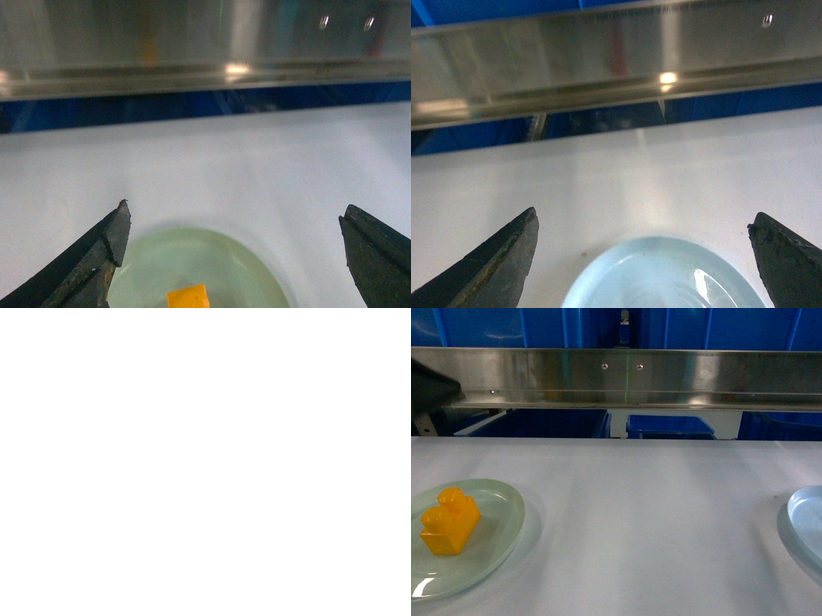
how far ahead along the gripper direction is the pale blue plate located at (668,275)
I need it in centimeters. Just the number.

8.0

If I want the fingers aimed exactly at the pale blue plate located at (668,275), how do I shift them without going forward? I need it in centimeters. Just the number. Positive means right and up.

(3.6, -14.9)

